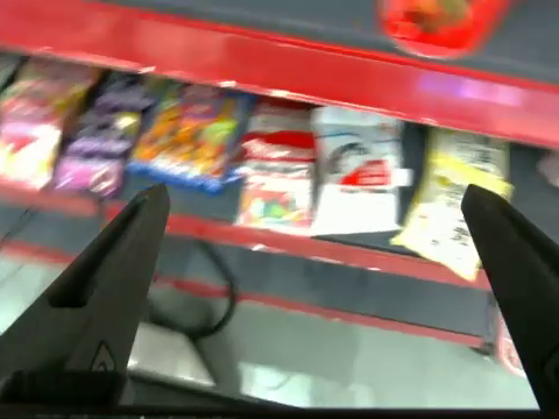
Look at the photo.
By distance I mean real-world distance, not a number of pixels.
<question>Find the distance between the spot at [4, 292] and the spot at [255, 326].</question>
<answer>roughly 27.5 inches</answer>
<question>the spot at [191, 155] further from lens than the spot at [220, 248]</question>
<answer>no</answer>
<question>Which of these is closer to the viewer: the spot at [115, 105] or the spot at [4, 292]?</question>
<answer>The spot at [115, 105] is closest.</answer>
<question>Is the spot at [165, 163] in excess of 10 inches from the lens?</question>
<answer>yes</answer>
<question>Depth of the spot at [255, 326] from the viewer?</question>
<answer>The spot at [255, 326] sits about 41.0 inches away.</answer>
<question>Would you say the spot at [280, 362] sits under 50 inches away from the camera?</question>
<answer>yes</answer>
